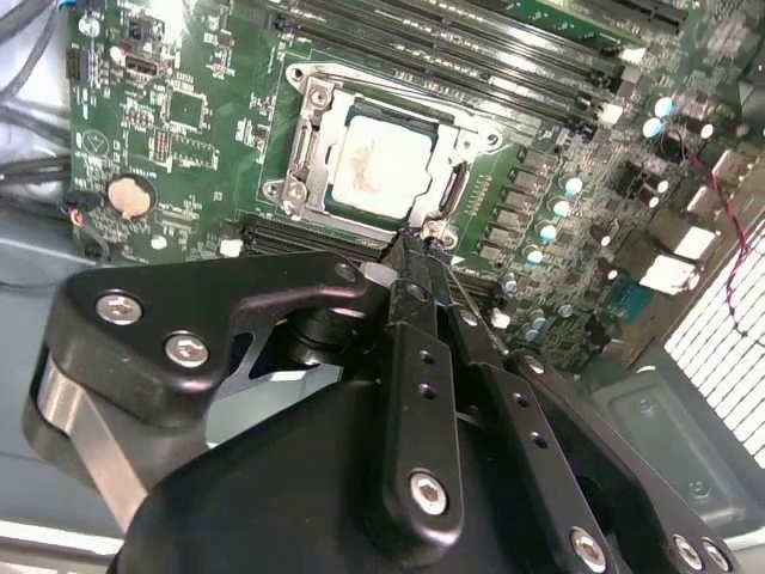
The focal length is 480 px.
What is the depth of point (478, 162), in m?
0.228
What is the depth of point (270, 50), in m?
0.203
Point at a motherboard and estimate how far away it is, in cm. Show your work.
Position in the image: (551, 138)
Edges: (72, 184), (739, 184)
Size in pixels = 739 - 72 = 667 px
Physical size ≈ 32.0 cm
Depth = focal length * physical size / size in pixels = 480 * 32.0 / 667 = 23.0 cm
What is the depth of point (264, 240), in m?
0.245
